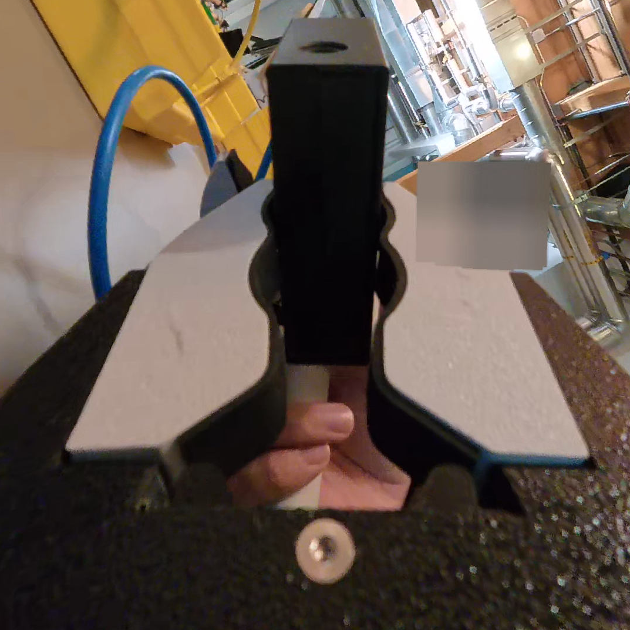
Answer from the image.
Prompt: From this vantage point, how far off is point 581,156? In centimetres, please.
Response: I'd estimate 396.4 centimetres.

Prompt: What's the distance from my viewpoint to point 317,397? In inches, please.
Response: Looks like 8.9 inches.

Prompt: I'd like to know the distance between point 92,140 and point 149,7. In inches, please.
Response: 4.1 inches or so.

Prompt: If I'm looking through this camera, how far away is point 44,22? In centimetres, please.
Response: It's about 30.6 centimetres away.

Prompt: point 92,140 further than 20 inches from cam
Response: No

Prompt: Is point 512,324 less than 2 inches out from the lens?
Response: No

